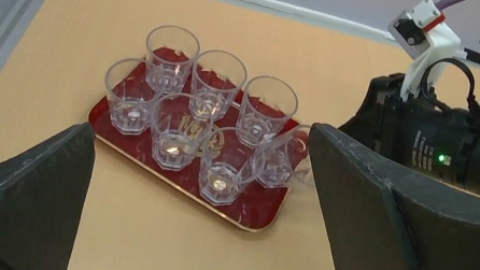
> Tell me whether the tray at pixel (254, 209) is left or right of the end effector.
right
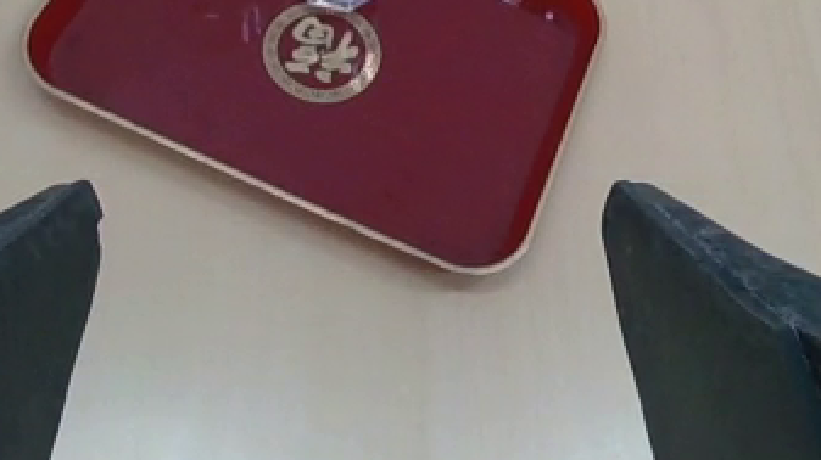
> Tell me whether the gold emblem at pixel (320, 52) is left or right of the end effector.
left
